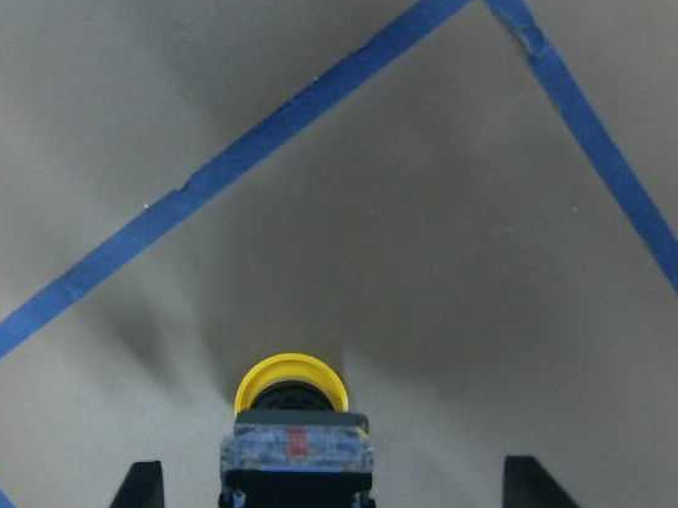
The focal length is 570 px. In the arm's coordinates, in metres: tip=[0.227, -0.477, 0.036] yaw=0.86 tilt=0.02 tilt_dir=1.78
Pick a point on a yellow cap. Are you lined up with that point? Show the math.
Yellow cap: at (288, 366)
Spot straight below the gripper: (329, 472)
Error right in the picture ~ -0.011 m
Error up in the picture ~ 0.020 m
Picture right, in the arm's axes = (cos(yaw), sin(yaw)) = (cos(0.86), sin(0.86)) = (0.652, 0.758)
Picture up, in the arm's axes = (-sin(yaw), cos(yaw)) = (-0.758, 0.652)
Move = error right * picture right + error up * picture up = -0.011 * (0.652, 0.758) + 0.020 * (-0.758, 0.652) = (-0.022, 0.005) m
Goal = tip + move = (0.227, -0.477) + (-0.022, 0.005) = (0.205, -0.472) m
Length of the move = sqrt((-0.022)**2 + 0.005**2) = 0.023 m
Lined up (within 0.02 m)? 0.023 >= 0.02, so no
